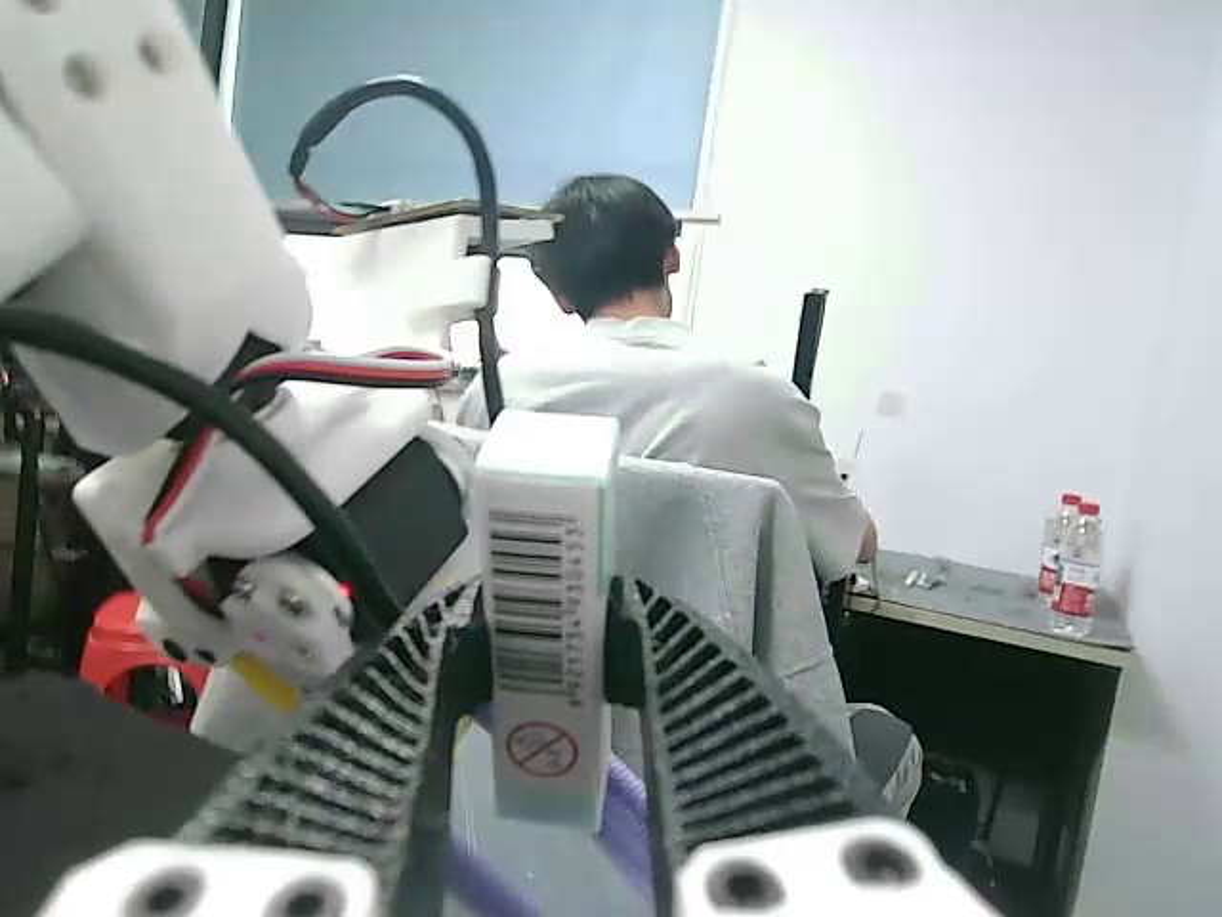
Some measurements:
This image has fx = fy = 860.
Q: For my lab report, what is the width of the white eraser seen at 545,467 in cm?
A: 1.6 centimetres
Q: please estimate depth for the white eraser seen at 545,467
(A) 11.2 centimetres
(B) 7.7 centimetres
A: A
